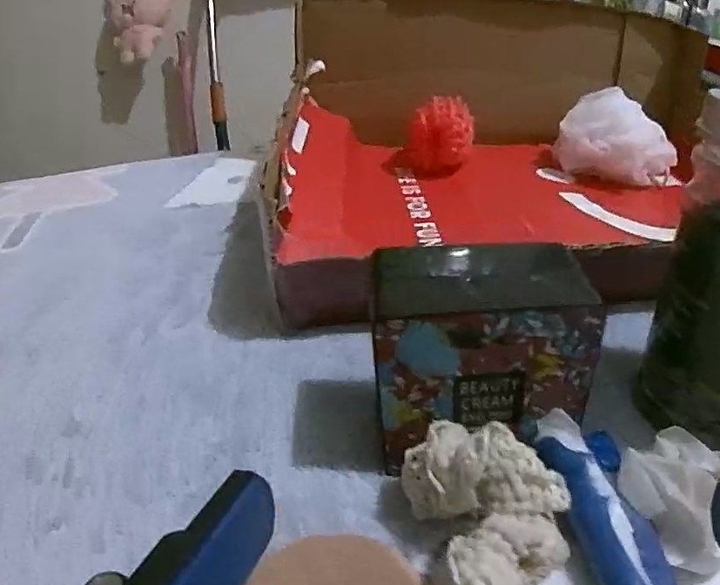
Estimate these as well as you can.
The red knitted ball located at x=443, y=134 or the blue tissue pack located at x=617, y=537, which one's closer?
The blue tissue pack, it seems.
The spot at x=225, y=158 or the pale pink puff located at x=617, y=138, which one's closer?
The pale pink puff located at x=617, y=138, it seems.
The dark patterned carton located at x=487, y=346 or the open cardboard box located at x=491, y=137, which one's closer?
The dark patterned carton, it seems.
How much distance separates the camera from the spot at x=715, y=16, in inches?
Approximately 44.7 in.
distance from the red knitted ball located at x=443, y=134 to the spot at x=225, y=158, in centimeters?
I get 19.3 cm.
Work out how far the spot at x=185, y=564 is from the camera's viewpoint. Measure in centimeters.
The spot at x=185, y=564 sits about 8.0 cm away.
